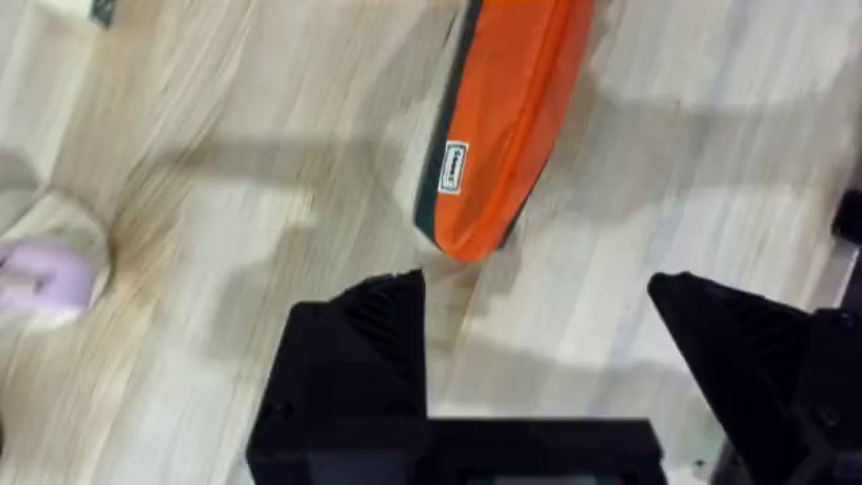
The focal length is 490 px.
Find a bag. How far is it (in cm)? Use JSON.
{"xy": [505, 121], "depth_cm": 32.1}
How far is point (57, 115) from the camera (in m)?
0.339
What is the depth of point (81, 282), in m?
0.290
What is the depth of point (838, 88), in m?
0.460
